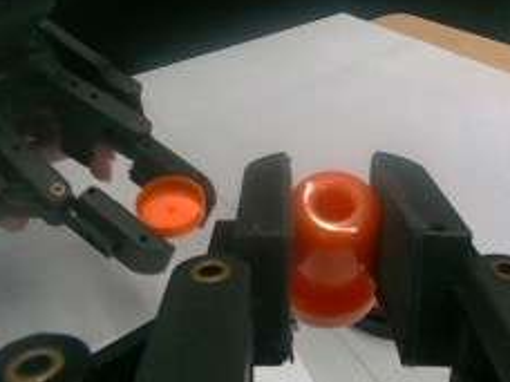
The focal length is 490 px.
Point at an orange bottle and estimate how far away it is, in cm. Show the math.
Location: (336, 208)
Edges: (333, 325), (337, 173)
Apparent span = √((337 − 333)² + (325 − 173)²) = 152 px
Physical span ≈ 3.1 cm
Distance from the camera = focal length × physical span ÷ apparent span = 490 × 3.1 ÷ 152 = 10.0 cm
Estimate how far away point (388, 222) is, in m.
0.089
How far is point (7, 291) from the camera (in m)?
0.283
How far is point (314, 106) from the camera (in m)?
0.433
